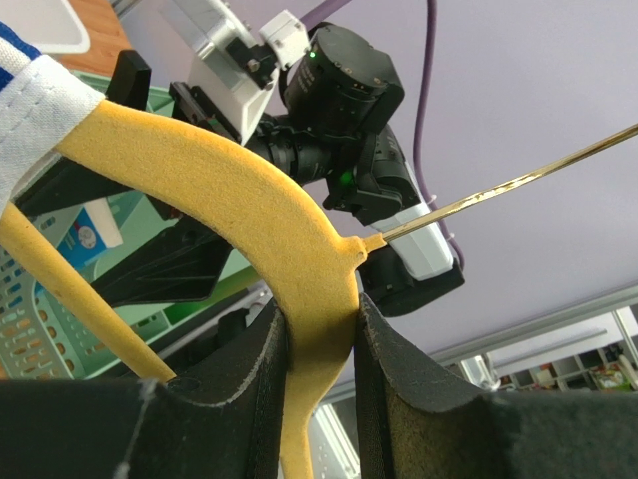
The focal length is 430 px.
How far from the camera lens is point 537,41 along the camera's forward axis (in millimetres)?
757

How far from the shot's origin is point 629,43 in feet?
2.347

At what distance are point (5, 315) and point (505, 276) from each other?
2.630 ft

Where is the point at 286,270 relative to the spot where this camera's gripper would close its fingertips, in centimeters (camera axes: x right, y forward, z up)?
(-1.0, -3.0, 1.2)

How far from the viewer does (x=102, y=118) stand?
0.352 ft

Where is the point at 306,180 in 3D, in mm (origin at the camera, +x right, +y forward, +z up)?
(-9, 329, 45)

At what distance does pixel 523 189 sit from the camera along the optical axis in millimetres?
806

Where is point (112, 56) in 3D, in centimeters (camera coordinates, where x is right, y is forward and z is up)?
(-42.6, 89.3, 37.8)

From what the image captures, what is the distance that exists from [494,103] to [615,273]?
0.387 metres

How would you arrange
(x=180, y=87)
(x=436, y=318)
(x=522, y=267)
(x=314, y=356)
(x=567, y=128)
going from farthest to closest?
(x=436, y=318) → (x=522, y=267) → (x=567, y=128) → (x=180, y=87) → (x=314, y=356)

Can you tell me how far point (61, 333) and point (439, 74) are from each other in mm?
756

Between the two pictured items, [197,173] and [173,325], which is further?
[173,325]

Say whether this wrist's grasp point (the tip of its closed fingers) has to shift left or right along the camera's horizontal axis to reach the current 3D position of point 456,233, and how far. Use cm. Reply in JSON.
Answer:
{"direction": "right", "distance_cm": 27.4}

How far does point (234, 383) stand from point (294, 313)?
0.051 m

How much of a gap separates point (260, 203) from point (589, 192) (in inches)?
32.84

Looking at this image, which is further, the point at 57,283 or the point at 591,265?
the point at 591,265

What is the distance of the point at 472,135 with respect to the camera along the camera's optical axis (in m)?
0.818

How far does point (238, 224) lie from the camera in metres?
0.116

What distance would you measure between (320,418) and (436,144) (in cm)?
66.1

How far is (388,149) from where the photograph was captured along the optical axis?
1.182 ft

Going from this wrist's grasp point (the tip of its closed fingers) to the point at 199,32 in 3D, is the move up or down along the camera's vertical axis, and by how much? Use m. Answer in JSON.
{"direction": "up", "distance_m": 0.117}

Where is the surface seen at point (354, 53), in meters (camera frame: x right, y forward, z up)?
(0.023, 0.275, 0.118)

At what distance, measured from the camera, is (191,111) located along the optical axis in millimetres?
254

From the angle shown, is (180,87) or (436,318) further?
(436,318)

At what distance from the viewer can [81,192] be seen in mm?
286

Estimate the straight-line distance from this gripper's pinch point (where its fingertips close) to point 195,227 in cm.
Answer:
11.5

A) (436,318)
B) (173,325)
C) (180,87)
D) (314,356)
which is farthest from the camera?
(436,318)
